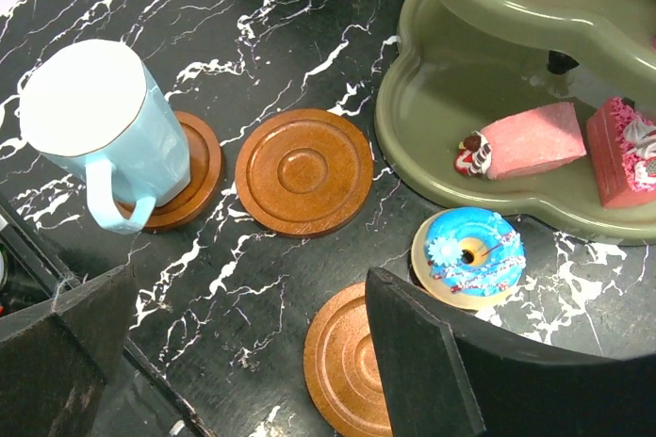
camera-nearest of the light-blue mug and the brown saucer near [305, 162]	The light-blue mug
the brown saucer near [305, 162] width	10.8 centimeters
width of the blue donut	6.0 centimeters
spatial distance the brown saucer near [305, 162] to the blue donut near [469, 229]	13.1 centimeters
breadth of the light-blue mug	7.5 centimeters
